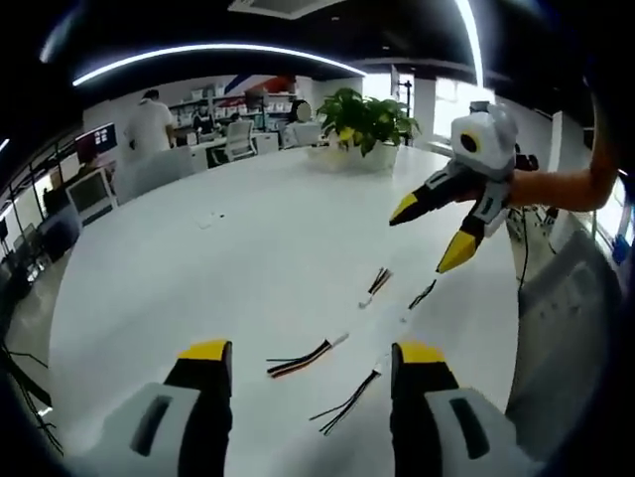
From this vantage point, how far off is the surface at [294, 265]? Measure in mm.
297mm.
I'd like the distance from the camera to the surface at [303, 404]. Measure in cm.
14.1cm.
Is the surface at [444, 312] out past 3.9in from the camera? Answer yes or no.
Yes.
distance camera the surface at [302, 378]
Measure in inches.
6.4in.
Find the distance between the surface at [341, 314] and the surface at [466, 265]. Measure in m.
0.234m.
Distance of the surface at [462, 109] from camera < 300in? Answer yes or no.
Yes.
